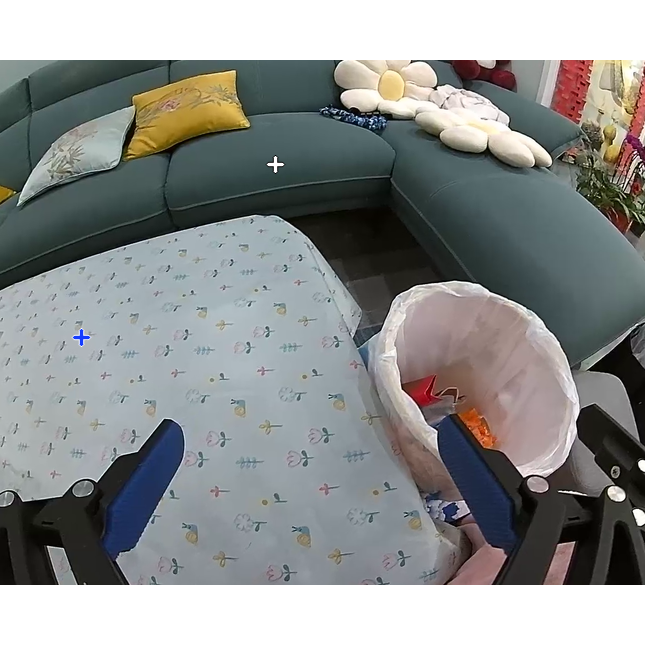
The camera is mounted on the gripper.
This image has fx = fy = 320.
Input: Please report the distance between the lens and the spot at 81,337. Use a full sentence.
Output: In camera coordinates, the spot at 81,337 has a depth of 34.4 cm.
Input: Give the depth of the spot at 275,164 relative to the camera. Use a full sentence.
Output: The distance between the lens and the spot at 275,164 is 81.3 cm.
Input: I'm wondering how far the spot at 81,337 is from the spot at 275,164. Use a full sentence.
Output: Measured in 3D, the distance from the spot at 275,164 to the spot at 81,337 is 68.6 cm.
